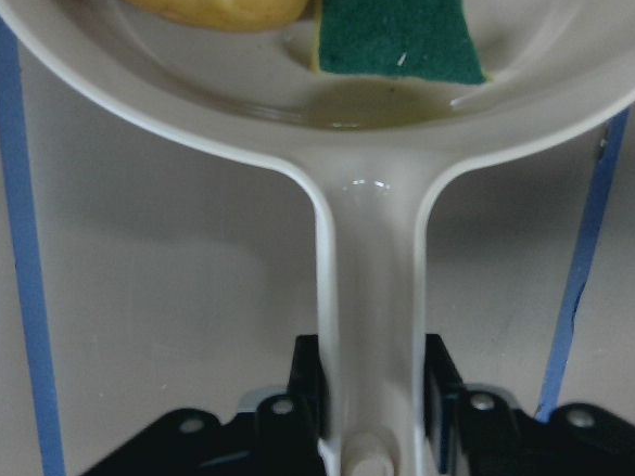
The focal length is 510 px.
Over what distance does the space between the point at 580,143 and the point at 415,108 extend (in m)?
0.079

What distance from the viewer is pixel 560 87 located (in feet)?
0.535

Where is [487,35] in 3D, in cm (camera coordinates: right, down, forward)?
(6.3, -7.5, 18.5)

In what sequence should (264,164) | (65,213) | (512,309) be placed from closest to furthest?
(264,164), (65,213), (512,309)

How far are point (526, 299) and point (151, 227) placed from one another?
6.66 inches

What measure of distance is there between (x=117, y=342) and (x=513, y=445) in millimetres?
180

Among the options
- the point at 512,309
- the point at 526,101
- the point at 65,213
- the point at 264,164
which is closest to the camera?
the point at 264,164

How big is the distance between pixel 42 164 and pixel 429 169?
0.148 meters

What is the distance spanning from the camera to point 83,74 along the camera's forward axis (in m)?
0.135

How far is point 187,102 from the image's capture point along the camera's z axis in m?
0.166

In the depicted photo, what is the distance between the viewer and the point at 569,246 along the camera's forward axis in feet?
0.740

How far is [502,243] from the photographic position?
22.2 centimetres

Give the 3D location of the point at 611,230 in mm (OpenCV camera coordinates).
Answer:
(133, -3, 225)

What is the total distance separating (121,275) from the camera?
0.214 meters

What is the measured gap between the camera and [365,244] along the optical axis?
144mm

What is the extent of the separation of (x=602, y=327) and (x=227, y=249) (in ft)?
0.595

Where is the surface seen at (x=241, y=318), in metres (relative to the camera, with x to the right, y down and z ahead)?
(-0.033, 0.035, 0.224)

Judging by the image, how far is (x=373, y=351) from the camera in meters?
0.147

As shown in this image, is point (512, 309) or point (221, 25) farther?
point (512, 309)

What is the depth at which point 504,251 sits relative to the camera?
223 millimetres

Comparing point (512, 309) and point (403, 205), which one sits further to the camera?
point (512, 309)

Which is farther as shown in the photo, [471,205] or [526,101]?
[471,205]

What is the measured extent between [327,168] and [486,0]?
97mm
